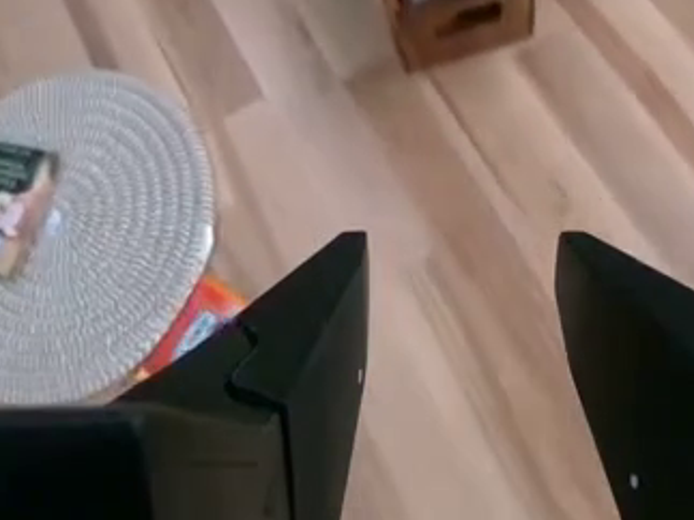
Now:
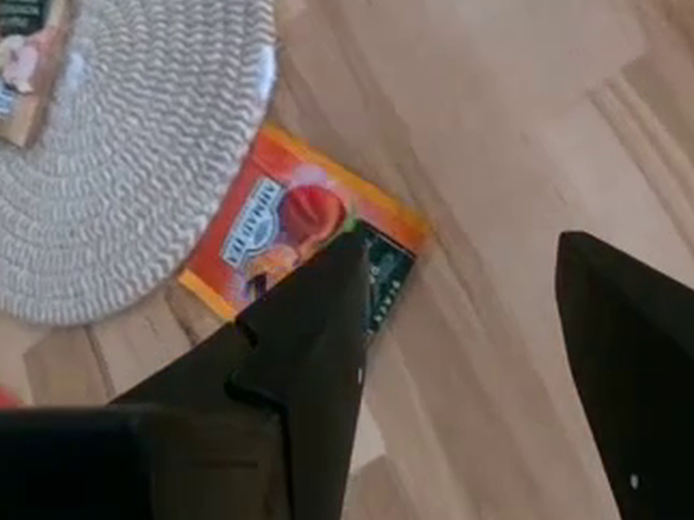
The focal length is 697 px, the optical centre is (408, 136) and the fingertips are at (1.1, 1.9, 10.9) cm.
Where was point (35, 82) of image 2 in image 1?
[19, 229]
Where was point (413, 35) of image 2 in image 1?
[307, 234]
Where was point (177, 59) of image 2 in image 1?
[141, 225]
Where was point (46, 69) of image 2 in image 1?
[29, 221]
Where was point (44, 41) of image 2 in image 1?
[29, 200]
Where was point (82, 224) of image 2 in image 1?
[57, 336]
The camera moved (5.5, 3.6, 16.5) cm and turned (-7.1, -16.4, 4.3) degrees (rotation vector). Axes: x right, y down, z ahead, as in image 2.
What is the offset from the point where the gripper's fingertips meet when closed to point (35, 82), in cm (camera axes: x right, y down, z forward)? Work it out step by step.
Same point in image 1: (19, 229)
Lens distortion: small
With the camera's turn undone = (19, 229) rotated by (7.1, 16.4, -4.3) degrees = (256, 155)
Disparity in x = 256 - 35 = 221 px
Pixels from centre = 256 - 408 = -152 px
Depth = (focal length * move right - pixels from centre * move ahead) / disparity = (697 * 5.5 - (-152) * 16.5) / 221 = (3833.5 - (-2508)) / 221 = 6341.5 / 221 = 28.7 cm
Right of the camera ≈ -15.5 cm
Down from the camera ≈ -2.3 cm
From the fingertips = (right, down, depth) - fingertips = (-15.5, -2.3, 28.7) - (1.1, 1.9, 10.9) = (-16.6, -4.2, 17.8) cm
Is that point where the fingertips would close? no
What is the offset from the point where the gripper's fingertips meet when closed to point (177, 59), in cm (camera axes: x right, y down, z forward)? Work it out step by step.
Same point in image 1: (141, 225)
Lens distortion: small
With the camera's turn undone = (141, 225) rotated by (7.1, 16.4, -4.3) degrees = (357, 146)
Disparity in x = 357 - 177 = 180 px
Pixels from centre = 357 - 408 = -51 px
Depth = (focal length * move right - pixels from centre * move ahead) / disparity = (697 * 5.5 - (-51) * 16.5) / 180 = (3833.5 - (-841.5)) / 180 = 4675 / 180 = 26.0 cm
Right of the camera = (x - centre x) * depth / focal length = (177 - 408) * 26.0 / 697 = -8.6 cm
Down from the camera = (y - centre y) * depth / focal length = (59 - 136) * 26.0 / 697 = -2.9 cm
From the fingertips = (right, down, depth) - fingertips = (-8.6, -2.9, 26.0) - (1.1, 1.9, 10.9) = (-9.7, -4.8, 15.1) cm
Is that point where the fingertips would close? no
